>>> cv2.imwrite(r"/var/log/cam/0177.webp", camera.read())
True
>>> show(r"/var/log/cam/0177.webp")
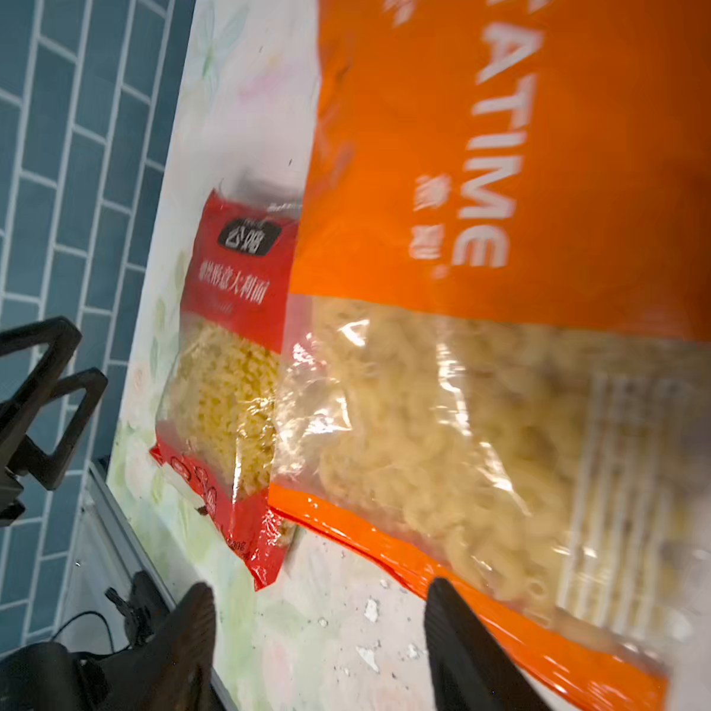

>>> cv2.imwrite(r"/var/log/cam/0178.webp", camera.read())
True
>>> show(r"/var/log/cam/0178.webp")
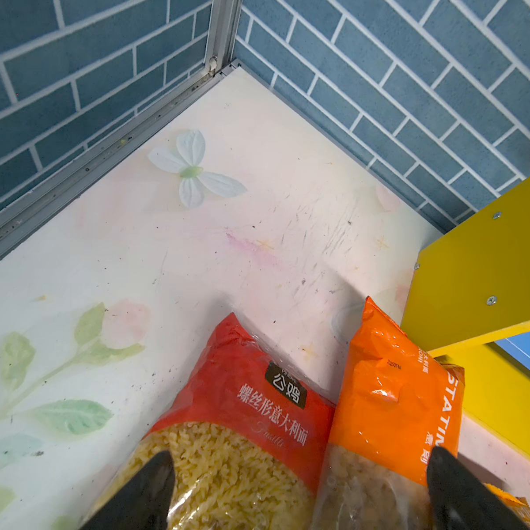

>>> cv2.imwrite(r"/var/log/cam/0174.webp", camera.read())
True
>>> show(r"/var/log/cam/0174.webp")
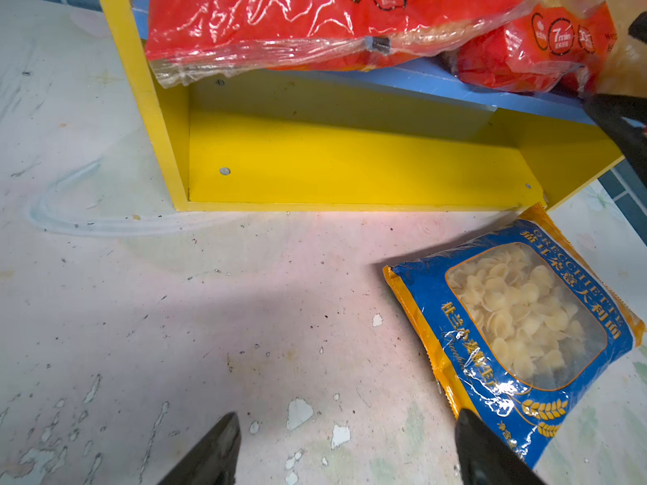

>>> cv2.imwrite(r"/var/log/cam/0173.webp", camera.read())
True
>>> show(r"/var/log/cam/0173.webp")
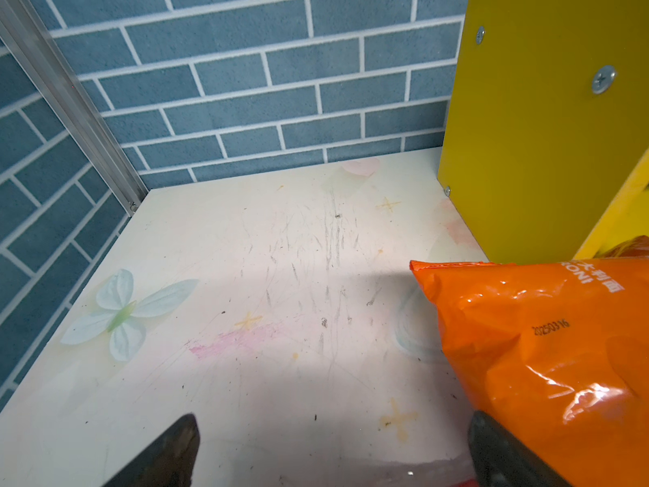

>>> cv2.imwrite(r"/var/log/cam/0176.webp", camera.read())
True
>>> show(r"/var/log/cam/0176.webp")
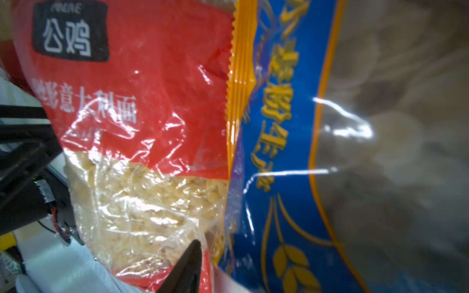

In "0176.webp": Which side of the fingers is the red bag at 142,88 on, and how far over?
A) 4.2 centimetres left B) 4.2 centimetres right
A) 4.2 centimetres left
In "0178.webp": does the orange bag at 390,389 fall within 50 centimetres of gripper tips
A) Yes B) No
A) Yes
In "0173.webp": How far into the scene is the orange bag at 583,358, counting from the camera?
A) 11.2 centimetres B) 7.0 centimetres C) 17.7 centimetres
A) 11.2 centimetres
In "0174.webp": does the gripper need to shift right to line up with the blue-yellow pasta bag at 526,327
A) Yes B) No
A) Yes
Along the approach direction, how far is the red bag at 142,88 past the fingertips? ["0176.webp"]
1.7 centimetres
